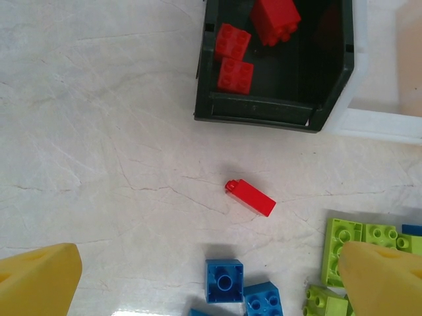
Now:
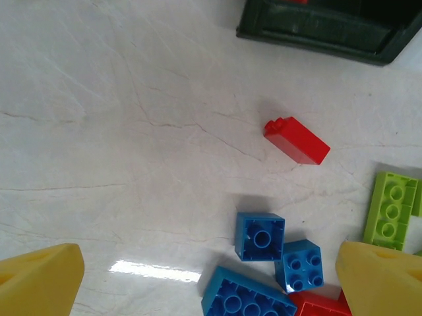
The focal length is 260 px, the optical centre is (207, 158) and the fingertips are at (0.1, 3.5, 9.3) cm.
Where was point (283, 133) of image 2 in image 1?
[235, 193]
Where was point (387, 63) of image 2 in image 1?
[318, 131]
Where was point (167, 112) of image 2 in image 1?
[145, 179]
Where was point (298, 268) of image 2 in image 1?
[258, 308]
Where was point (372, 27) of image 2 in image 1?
[297, 107]
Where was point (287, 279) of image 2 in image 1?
out of view
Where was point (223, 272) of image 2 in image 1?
[195, 314]
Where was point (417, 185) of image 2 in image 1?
[362, 229]
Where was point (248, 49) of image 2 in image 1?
[208, 125]
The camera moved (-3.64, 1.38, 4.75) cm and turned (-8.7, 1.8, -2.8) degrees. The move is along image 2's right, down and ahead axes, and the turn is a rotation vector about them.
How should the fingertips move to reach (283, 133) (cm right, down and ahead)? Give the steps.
Same point in image 1: (235, 193)
Lens distortion: small
Corrected for the turn = (235, 193) rotated by (8.7, -1.8, 2.8) degrees = (226, 154)
Parallax in x = 226 − 283 = -57 px
Pixels from centre = 226 − 207 = 19 px
Depth = (focal length × move right − pixels from centre × move ahead) ÷ parallax = (260 × (-3.64) − 19 × 4.75) ÷ (-57) = (-946.4 − 90.25) ÷ (-57) = -1036.65 ÷ (-57) = 18.2 cm
Right of the camera = (x − centre x) × depth ÷ focal length = (283 − 207) × 18.2 ÷ 260 = 5.3 cm
Down from the camera = (y − centre y) × depth ÷ focal length = (133 − 158) × 18.2 ÷ 260 = -1.8 cm
From the fingertips = (right, down, depth) − fingertips = (5.3, -1.8, 18.2) − (0.1, 3.5, 9.3) = (5.2, -5.3, 8.9) cm
Would closing now pinch that exact spot? no
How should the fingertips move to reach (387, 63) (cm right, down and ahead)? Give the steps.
Same point in image 1: (318, 131)
Lens distortion: small
Corrected for the turn = (318, 131) rotated by (8.7, -1.8, 2.8) degrees = (313, 96)
Parallax in x = 313 − 387 = -74 px
Pixels from centre = 313 − 207 = 106 px
Depth = (focal length × move right − pixels from centre × move ahead) ÷ parallax = (260 × (-3.64) − 106 × 4.75) ÷ (-74) = (-946.4 − 503.5) ÷ (-74) = -1449.9 ÷ (-74) = 19.6 cm
Right of the camera ≈ 13.8 cm
Down from the camera ≈ -7.3 cm
From the fingertips = (right, down, depth) − fingertips = (13.8, -7.3, 19.6) − (0.1, 3.5, 9.3) = (13.7, -10.8, 10.3) cm
Would closing now pinch that exact spot? no
